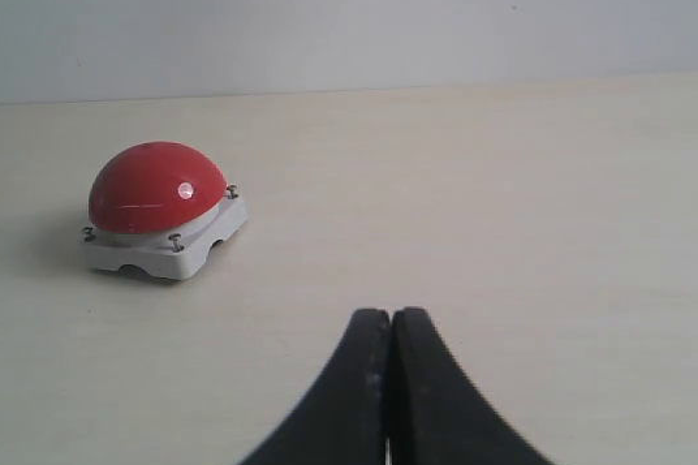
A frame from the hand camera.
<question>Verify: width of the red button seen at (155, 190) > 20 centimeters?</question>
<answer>no</answer>
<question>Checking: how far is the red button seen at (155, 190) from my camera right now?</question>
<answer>roughly 41.6 centimeters</answer>
